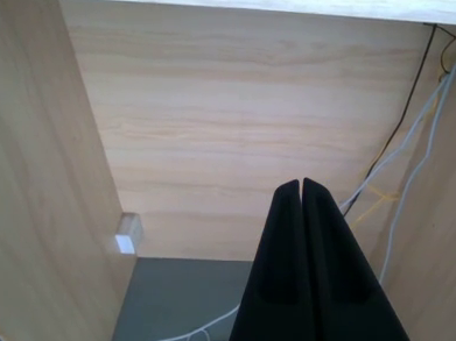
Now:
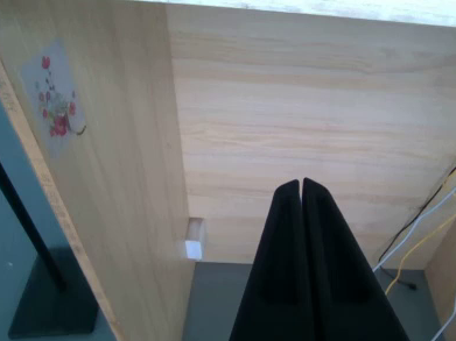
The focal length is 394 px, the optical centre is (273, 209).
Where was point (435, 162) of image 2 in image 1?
[356, 155]
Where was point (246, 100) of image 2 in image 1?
[155, 94]
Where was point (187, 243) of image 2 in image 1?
[117, 238]
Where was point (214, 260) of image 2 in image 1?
[151, 255]
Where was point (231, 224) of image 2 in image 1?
[165, 218]
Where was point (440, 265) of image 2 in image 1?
[377, 261]
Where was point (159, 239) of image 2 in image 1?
[58, 228]
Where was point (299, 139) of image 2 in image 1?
[214, 132]
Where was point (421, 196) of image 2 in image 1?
[349, 190]
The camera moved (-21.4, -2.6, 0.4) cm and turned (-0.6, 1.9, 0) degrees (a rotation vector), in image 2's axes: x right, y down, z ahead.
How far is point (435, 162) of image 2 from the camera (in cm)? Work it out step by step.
Same point in image 1: (356, 155)
Lens distortion: small
With the camera's turn undone = (356, 155) rotated by (0.6, -1.9, 0) degrees = (343, 151)
Shift in x = 343 - 435 = -92 px
Pixels from centre = 343 - 273 = 70 px
Depth = (focal length * move right - pixels from centre * move ahead) / shift = (394 * (-21.4) - 70 * 0.4) / (-92) = (-8431.6 - 28) / (-92) = -8459.6 / (-92) = 92.0 cm
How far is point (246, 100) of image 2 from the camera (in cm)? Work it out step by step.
Same point in image 1: (155, 94)
Lens distortion: small
With the camera's turn undone = (155, 94) rotated by (0.6, -1.9, 0) degrees = (140, 88)
Shift in x = 140 - 246 = -106 px
Pixels from centre = 140 - 273 = -133 px
Depth = (focal length * move right - pixels from centre * move ahead) / shift = (394 * (-21.4) - (-133) * 0.4) / (-106) = (-8431.6 - (-53.2)) / (-106) = -8378.4 / (-106) = 79.0 cm
